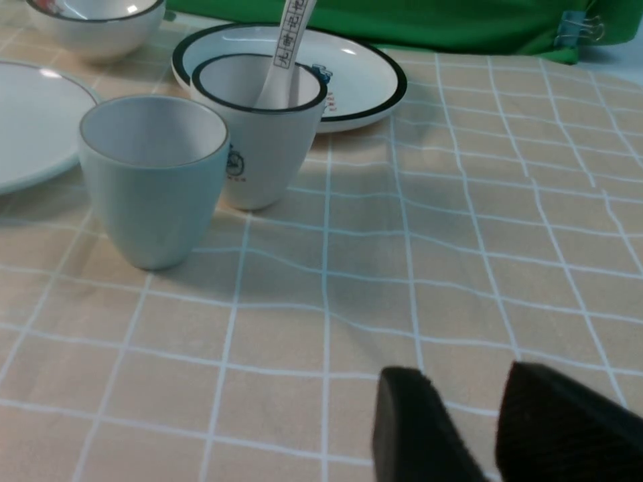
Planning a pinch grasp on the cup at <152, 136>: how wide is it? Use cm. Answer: About 6.6 centimeters.
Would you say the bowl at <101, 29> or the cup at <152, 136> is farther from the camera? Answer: The bowl.
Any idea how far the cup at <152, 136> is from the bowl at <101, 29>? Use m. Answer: About 0.183 meters.
